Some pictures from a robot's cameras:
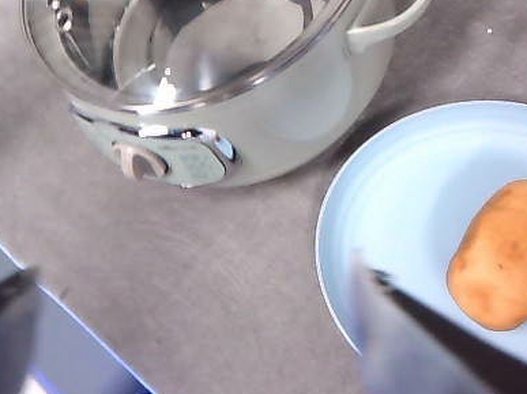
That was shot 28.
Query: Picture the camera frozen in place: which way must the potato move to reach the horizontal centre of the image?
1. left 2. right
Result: 1
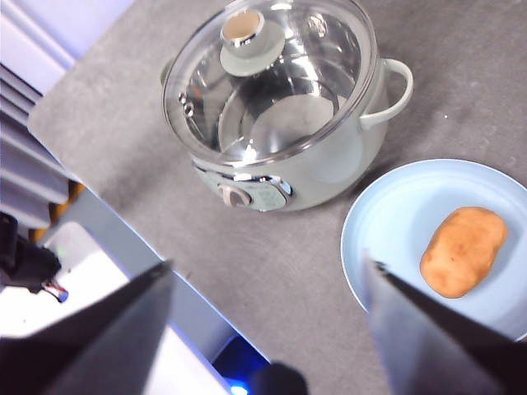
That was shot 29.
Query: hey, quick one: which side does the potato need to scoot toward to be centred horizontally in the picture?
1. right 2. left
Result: 2
